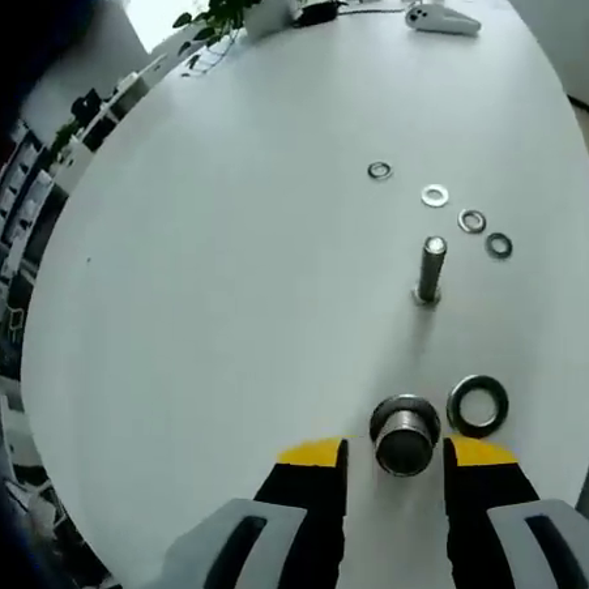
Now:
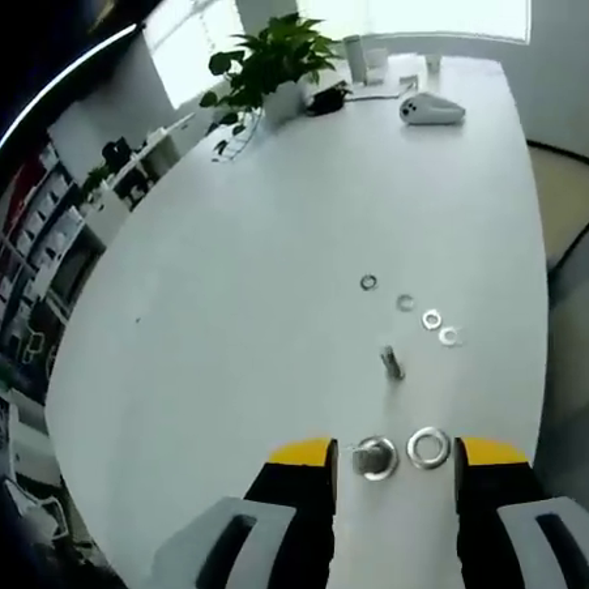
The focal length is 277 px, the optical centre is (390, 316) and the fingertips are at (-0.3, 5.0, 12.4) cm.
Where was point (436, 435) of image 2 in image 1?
[486, 387]
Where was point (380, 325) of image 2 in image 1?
[398, 225]
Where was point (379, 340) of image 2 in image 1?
[397, 244]
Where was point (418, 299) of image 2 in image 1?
[449, 193]
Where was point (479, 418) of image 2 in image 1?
[543, 359]
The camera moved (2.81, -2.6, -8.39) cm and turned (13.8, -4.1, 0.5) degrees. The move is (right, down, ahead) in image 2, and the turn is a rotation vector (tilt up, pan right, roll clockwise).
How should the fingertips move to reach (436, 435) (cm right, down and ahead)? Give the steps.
Same point in image 1: (486, 387)
Lens distortion: small
Corrected for the turn = (486, 387) rotated by (-13.8, 4.1, -0.5) degrees = (521, 467)
Parallax in x = 521 - 436 = 85 px
Pixels from centre = 521 - 390 = 131 px
Depth = (focal length · move right - pixels from centre · move ahead) / parallax = (277 · 2.81 - 131 · (-8.39)) / 85 = (778.37 - (-1099.09)) / 85 = 1877.46 / 85 = 22.1 cm
Right of the camera ≈ 4.0 cm
Down from the camera ≈ 10.3 cm
Offset = (right, down, depth) - fingertips = (4.0, 10.3, 22.1) - (-0.3, 5.0, 12.4) = (4.3, 5.3, 9.7) cm
Would the fingertips close on that exact spot? no
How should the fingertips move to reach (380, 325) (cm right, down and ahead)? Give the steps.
Same point in image 1: (398, 225)
Lens distortion: small
Corrected for the turn = (398, 225) rotated by (-13.8, 4.1, -0.5) degrees = (417, 294)
Parallax in x = 417 - 380 = 37 px
Pixels from centre = 417 - 390 = 27 px
Depth = (focal length · move right - pixels from centre · move ahead) / parallax = (277 · 2.81 - 27 · (-8.39)) / 37 = (778.37 - (-226.53)) / 37 = 1004.9 / 37 = 27.2 cm
Right of the camera = (x - centre x) · depth / focal length = (380 - 390) · 27.2 / 277 = -1.0 cm
Down from the camera = (y - centre y) · depth / focal length = (325 - 316) · 27.2 / 277 = 0.9 cm
Offset = (right, down, depth) - fingertips = (-1.0, 0.9, 27.2) - (-0.3, 5.0, 12.4) = (-0.7, -4.1, 14.8) cm
Would the fingertips close on that exact spot? no
